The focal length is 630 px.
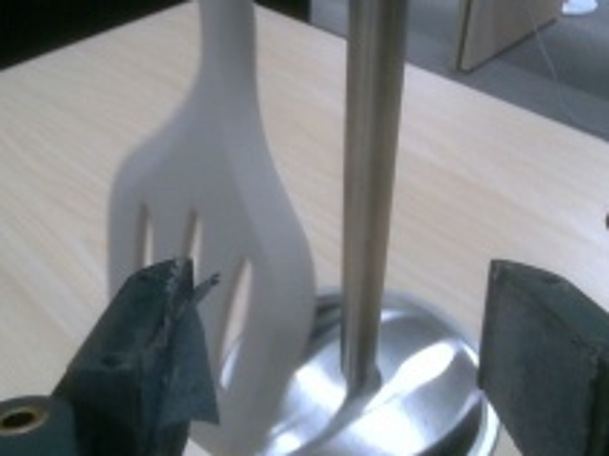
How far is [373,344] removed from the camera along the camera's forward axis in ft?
1.015

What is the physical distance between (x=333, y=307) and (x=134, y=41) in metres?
0.414

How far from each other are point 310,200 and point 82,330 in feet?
0.585

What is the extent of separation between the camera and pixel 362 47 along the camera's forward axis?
20.2cm

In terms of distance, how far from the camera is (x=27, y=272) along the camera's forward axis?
1.303ft

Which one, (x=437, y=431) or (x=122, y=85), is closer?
(x=437, y=431)

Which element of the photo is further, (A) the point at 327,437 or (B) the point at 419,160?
(B) the point at 419,160

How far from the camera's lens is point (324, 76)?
0.583 m

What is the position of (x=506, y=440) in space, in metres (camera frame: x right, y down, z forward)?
(0.099, 0.104, 0.306)

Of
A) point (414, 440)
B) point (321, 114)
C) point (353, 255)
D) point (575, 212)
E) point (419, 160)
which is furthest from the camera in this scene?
point (321, 114)

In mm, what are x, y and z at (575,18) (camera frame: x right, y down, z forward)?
(987, -761, 2362)

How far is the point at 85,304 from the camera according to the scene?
37.5cm

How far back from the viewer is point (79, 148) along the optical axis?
500 millimetres

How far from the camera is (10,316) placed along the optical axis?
370 mm

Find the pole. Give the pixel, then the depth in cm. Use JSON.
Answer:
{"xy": [376, 90], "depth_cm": 21.0}

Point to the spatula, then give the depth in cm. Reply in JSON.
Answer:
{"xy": [226, 206], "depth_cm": 16.9}

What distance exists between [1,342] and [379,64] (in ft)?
0.909

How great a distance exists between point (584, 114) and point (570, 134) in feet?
5.010

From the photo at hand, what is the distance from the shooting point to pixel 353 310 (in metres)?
0.289
